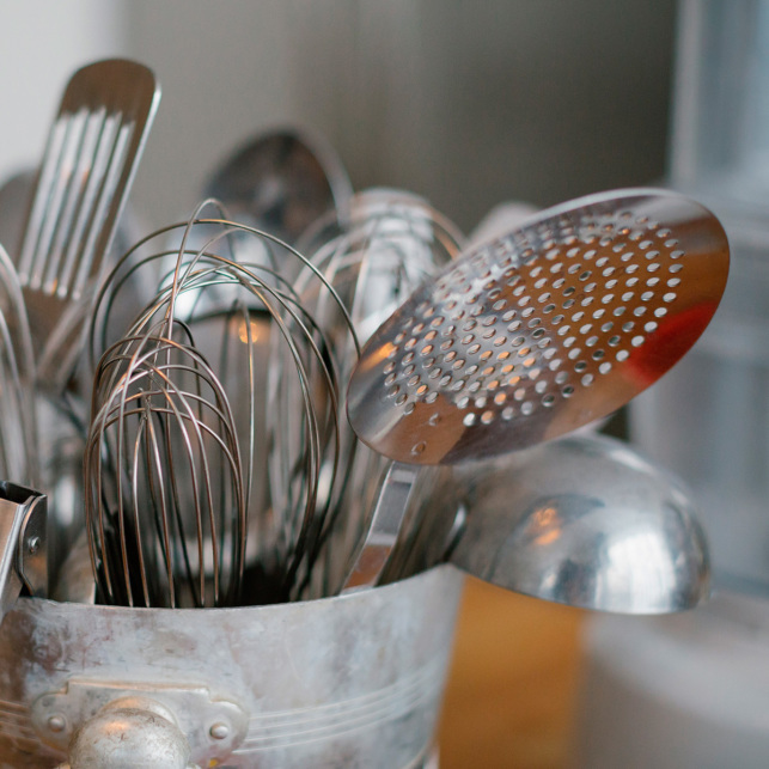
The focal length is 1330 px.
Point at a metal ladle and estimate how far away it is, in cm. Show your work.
Pixel: (536, 336)
Endpoints: (346, 584), (712, 214)
Size in pixels = √((712 - 346)² + (584 - 214)²) = 520 px
Real size ≈ 15.5 cm
Distance from the camera = focal length × real size / size in pixels = 1330 × 15.5 / 520 = 39.6 cm
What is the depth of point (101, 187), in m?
0.472
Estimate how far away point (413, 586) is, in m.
0.414
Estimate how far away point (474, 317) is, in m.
0.392
